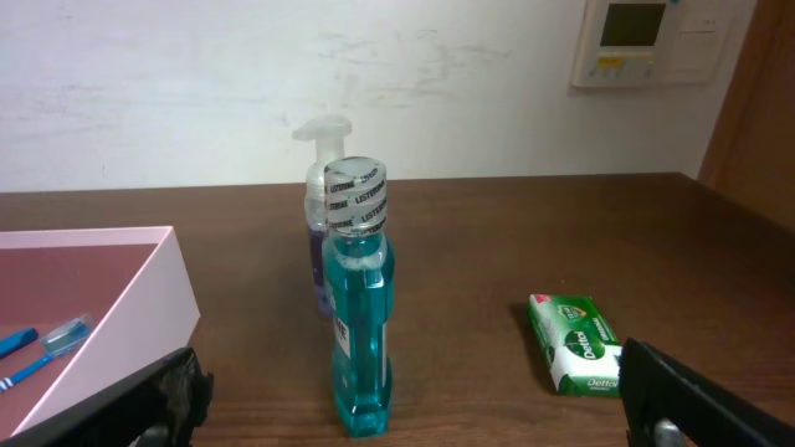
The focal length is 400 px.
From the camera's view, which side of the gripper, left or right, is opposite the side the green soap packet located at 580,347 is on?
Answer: left
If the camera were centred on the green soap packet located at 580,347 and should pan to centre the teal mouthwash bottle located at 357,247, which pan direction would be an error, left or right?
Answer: right
